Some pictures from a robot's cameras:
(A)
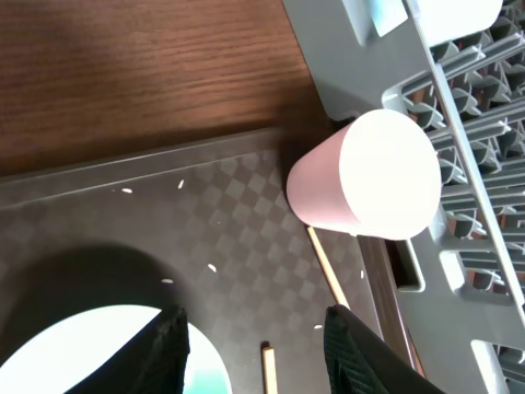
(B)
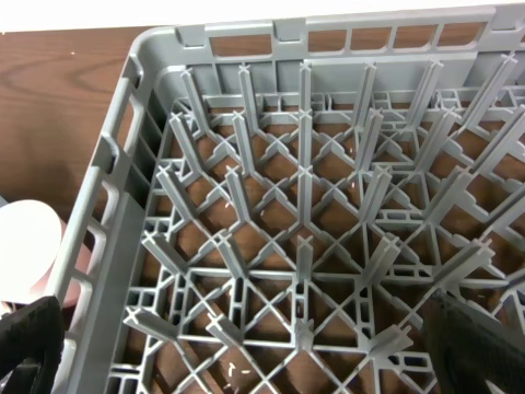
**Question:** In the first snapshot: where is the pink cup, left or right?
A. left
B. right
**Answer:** B.

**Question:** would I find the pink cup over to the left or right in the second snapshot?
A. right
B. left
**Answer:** B.

